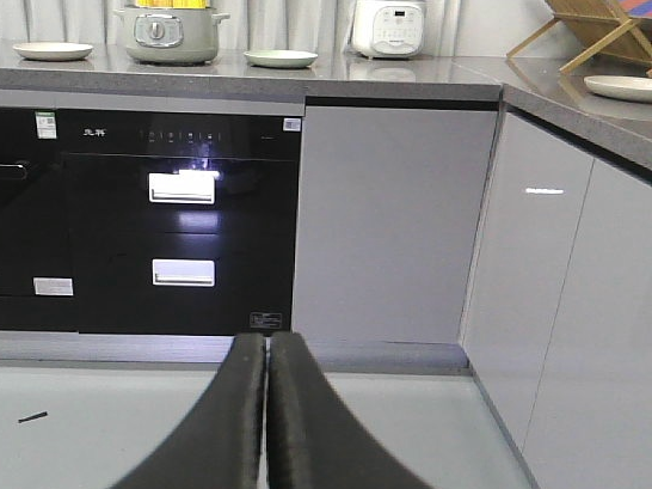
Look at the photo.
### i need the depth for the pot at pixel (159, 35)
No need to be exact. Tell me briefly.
Roughly 1.4m.

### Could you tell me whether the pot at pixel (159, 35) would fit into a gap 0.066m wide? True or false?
False.

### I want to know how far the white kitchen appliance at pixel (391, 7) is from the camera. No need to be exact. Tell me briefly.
Roughly 1.7m from the viewpoint.

